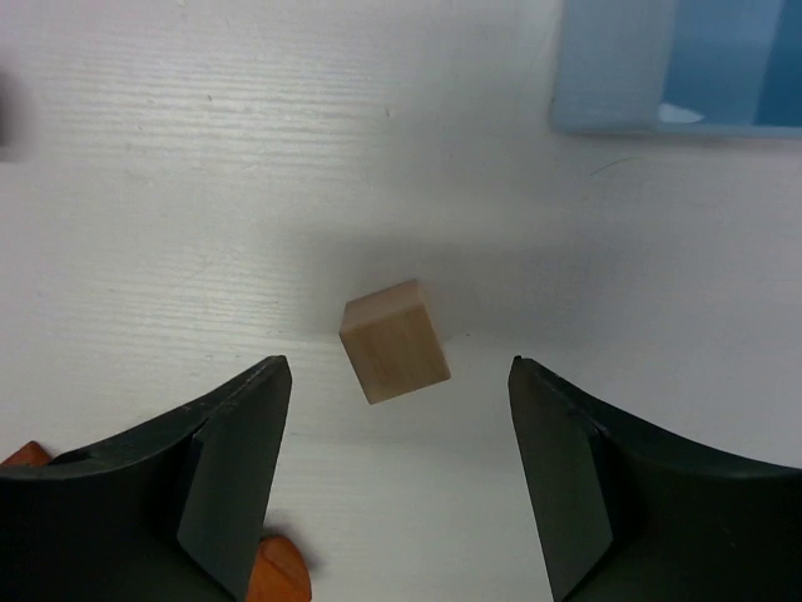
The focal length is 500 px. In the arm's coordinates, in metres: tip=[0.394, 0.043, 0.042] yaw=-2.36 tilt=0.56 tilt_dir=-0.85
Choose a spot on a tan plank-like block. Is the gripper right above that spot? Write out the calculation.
Tan plank-like block: at (389, 335)
Going straight down, the gripper lands at: (396, 352)
Error right in the image: about -0.002 m
Error up in the image: about 0.006 m
Image right, in the arm's axes = (cos(yaw), sin(yaw)) = (cos(-2.36), sin(-2.36)) = (-0.710, -0.704)
Image up, in the arm's axes = (-sin(yaw), cos(yaw)) = (0.704, -0.710)
Move = error right * image right + error up * image up = -0.002 * (-0.710, -0.704) + 0.006 * (0.704, -0.710) = (0.006, -0.003) m
Goal = tip + move = (0.394, 0.043) + (0.006, -0.003) = (0.400, 0.040) m
Distance to move = sqrt(0.006^2 + (-0.003)^2) = 0.007 m
Lined up (within 0.02 m)? 0.007 < 0.02, so yes
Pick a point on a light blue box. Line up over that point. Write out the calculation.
Light blue box: at (711, 68)
Going straight down, the gripper lands at: (396, 352)
Error right in the image: about 0.106 m
Error up in the image: about 0.089 m
Image right, in the arm's axes = (cos(yaw), sin(yaw)) = (cos(-2.36), sin(-2.36)) = (-0.710, -0.704)
Image up, in the arm's axes = (-sin(yaw), cos(yaw)) = (0.704, -0.710)
Move = error right * image right + error up * image up = 0.106 * (-0.710, -0.704) + 0.089 * (0.704, -0.710) = (-0.013, -0.138) m
Goal = tip + move = (0.394, 0.043) + (-0.013, -0.138) = (0.381, -0.095) m
Distance to move = sqrt((-0.013)^2 + (-0.138)^2) = 0.139 m
Lined up to begin with (within 0.02 m)? 0.139 >= 0.02, so no
